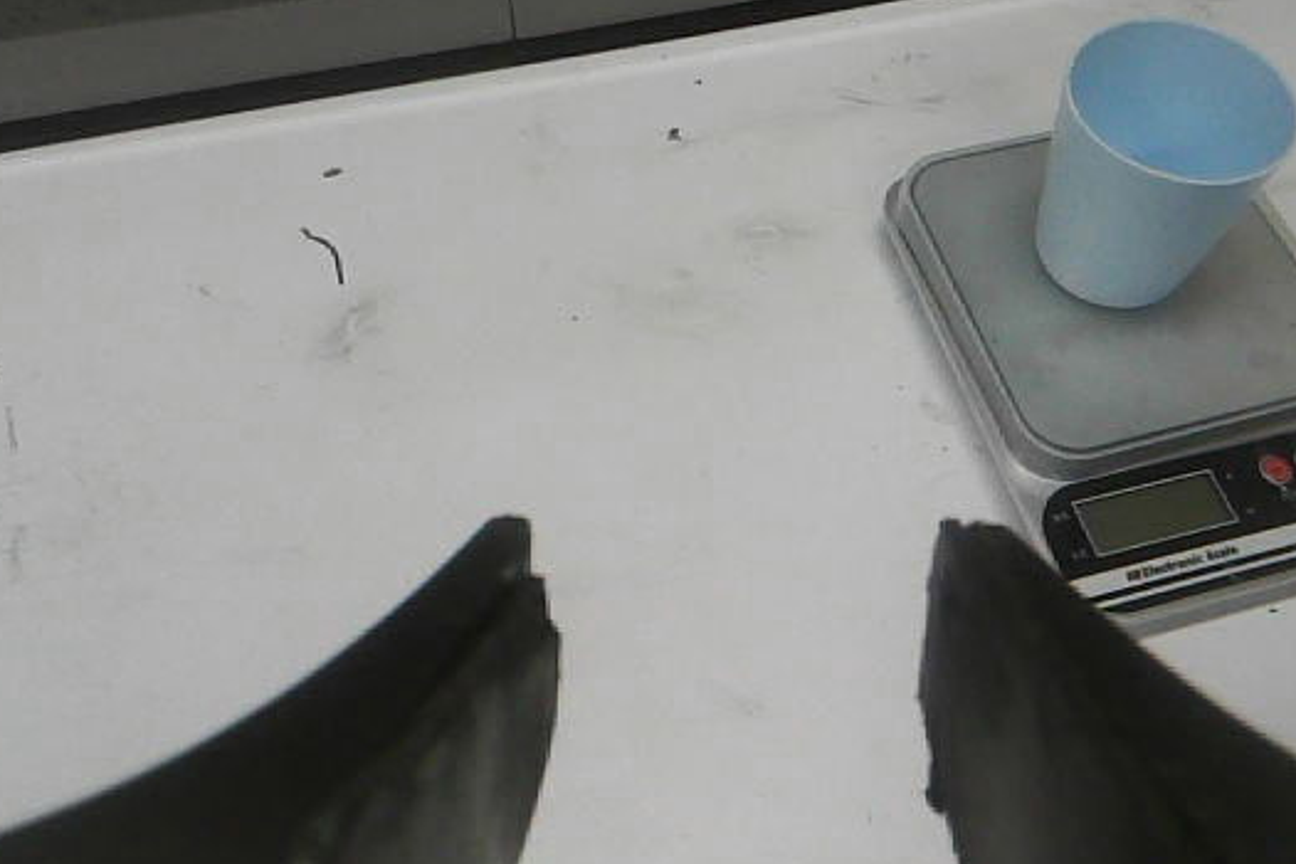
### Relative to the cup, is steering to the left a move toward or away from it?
away from

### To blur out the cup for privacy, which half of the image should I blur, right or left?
right

